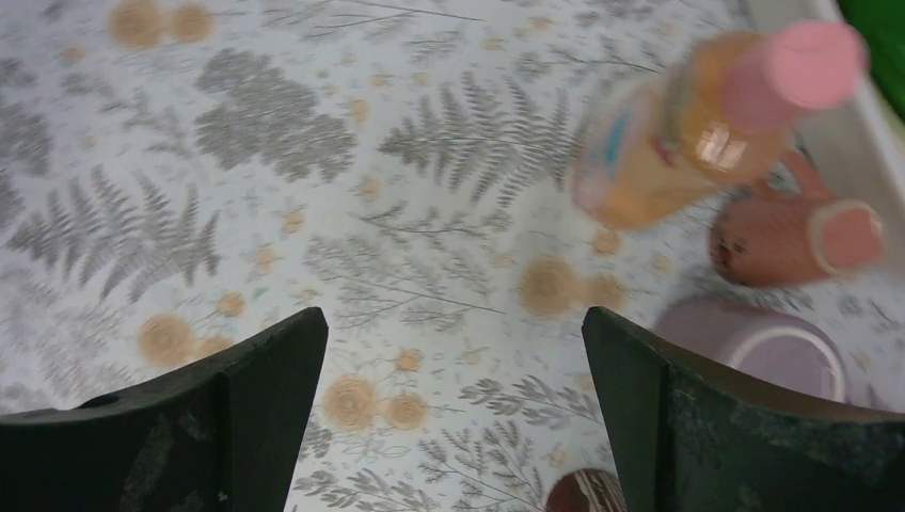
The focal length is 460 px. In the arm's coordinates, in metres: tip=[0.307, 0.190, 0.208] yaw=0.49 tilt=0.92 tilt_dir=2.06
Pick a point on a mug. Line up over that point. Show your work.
Mug: pixel (799, 239)
Where the gripper would land: (459, 296)
Offset right in the image ≈ 0.202 m
Offset up in the image ≈ 0.034 m
Image right, in the arm's axes = (cos(yaw), sin(yaw)) = (cos(0.49), sin(0.49)) = (0.882, 0.471)
Image up, in the arm's axes = (-sin(yaw), cos(yaw)) = (-0.471, 0.882)
Move = offset right × image right + offset up × image up = 0.202 × (0.882, 0.471) + 0.034 × (-0.471, 0.882) = (0.162, 0.125) m
New position = tip + move = (0.307, 0.190) + (0.162, 0.125) = (0.469, 0.315) m
Length of the move = √(0.162² + 0.125²) = 0.205 m
Lined up already (within 0.02 m)? 0.205 ≥ 0.02, so no
